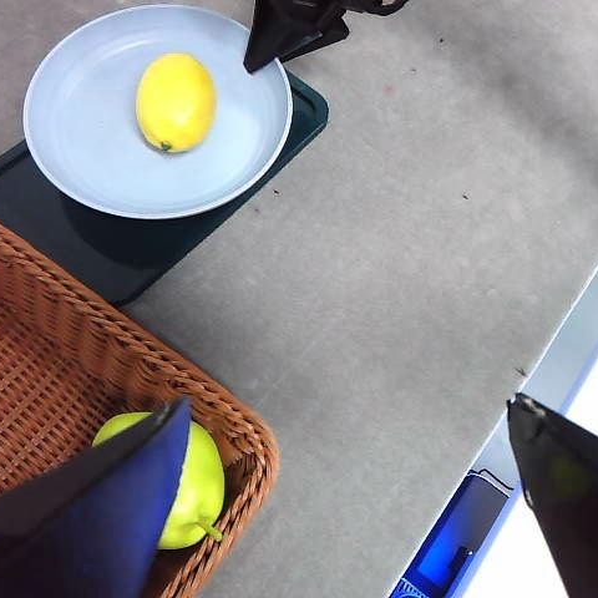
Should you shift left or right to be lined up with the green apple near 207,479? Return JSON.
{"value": "left"}

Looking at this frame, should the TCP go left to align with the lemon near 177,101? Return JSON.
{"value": true}

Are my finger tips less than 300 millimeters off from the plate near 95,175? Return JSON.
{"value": false}

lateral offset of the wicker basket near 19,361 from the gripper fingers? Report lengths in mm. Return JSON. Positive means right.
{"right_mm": -226}

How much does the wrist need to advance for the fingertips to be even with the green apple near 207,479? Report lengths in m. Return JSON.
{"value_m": 0.150}

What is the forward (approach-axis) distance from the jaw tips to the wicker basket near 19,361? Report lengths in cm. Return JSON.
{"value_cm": 24.0}

